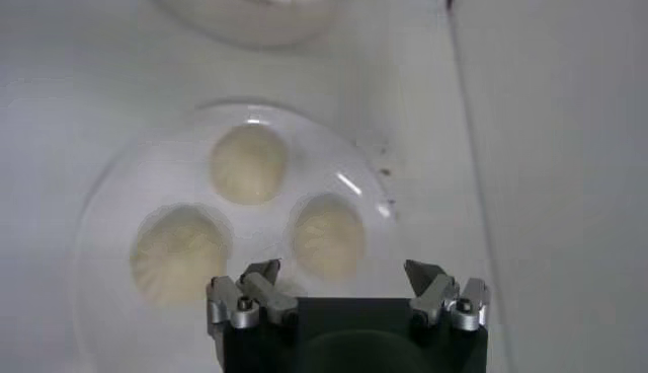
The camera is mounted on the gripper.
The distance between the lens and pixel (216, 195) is 13.3 inches.
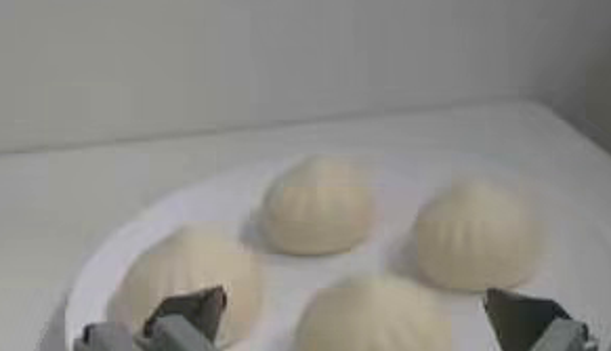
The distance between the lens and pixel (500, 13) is 26.3 inches.
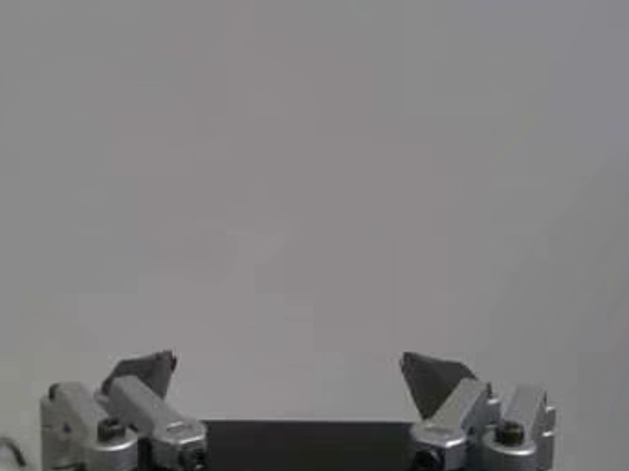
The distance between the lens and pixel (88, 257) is 22.4 inches.
